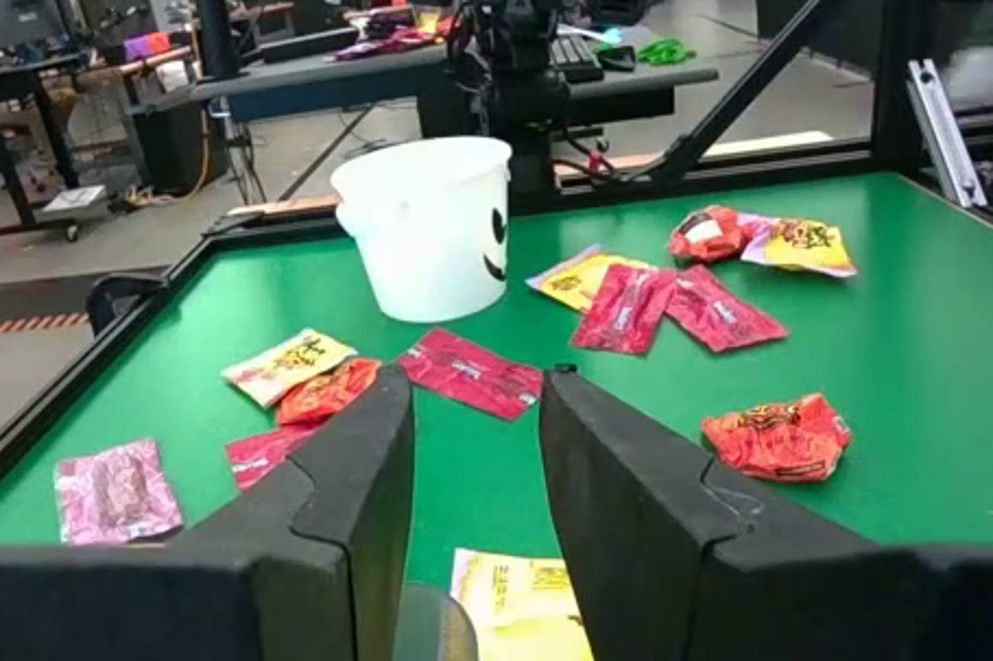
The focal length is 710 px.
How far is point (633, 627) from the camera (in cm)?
7.2
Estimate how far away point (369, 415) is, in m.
0.09
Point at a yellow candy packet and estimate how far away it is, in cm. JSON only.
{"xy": [570, 282], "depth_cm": 57.4}
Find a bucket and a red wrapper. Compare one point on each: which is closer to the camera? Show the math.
Bucket: at (420, 212), depth ≈ 50.8 cm
Red wrapper: at (780, 441), depth ≈ 34.6 cm
Depths: 34.6 < 50.8
Closer: red wrapper
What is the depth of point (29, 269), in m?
3.69
